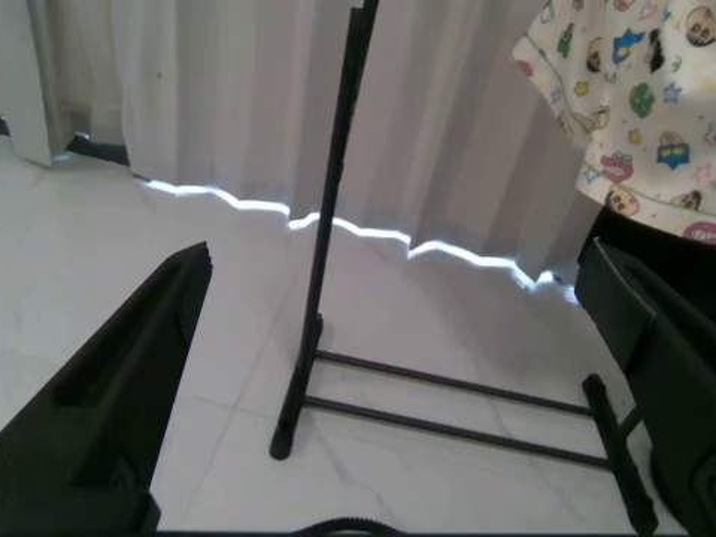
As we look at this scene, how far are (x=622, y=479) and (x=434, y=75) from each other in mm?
1038

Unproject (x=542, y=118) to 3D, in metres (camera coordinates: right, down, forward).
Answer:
(0.487, -0.396, 1.280)

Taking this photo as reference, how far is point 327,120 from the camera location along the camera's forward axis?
1.355m

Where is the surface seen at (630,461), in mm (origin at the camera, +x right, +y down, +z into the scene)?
(580, 412, 1024)

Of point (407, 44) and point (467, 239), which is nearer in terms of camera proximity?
point (407, 44)

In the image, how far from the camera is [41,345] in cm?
97.4

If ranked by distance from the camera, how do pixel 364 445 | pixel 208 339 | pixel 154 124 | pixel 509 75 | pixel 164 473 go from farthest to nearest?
pixel 154 124 > pixel 509 75 > pixel 208 339 > pixel 364 445 > pixel 164 473

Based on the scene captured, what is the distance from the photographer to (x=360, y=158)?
140.7 centimetres

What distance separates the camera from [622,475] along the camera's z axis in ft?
3.283

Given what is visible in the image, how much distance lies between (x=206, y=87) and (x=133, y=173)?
1.309 ft

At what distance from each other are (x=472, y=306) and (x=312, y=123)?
26.82 inches

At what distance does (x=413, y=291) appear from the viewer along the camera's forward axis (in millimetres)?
1368

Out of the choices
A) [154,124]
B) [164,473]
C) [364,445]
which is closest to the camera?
[164,473]

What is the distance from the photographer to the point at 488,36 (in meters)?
1.198

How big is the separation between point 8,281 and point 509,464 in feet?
3.845

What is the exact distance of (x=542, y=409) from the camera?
1.125 m

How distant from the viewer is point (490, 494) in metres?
0.923

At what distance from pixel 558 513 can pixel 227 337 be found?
768 mm

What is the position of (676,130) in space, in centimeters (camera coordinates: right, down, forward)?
(43.0, -18.7, 65.0)

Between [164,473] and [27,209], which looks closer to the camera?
[164,473]

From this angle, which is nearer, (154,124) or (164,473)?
(164,473)

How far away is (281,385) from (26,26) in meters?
1.209

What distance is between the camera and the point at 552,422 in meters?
1.098
